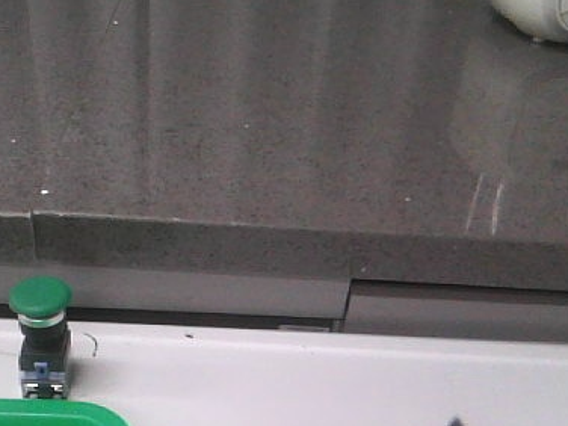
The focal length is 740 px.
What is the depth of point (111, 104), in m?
0.65
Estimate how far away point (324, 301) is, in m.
0.56
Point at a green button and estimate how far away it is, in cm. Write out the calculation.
Location: (43, 296)
Endpoints: (9, 297), (70, 297)
Span in pixels = 70 - 9 = 61 px
Physical span ≈ 3.6 cm
Depth = focal length * physical span / span in pixels = 740 * 3.6 / 61 = 43.7 cm
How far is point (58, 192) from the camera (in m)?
0.52
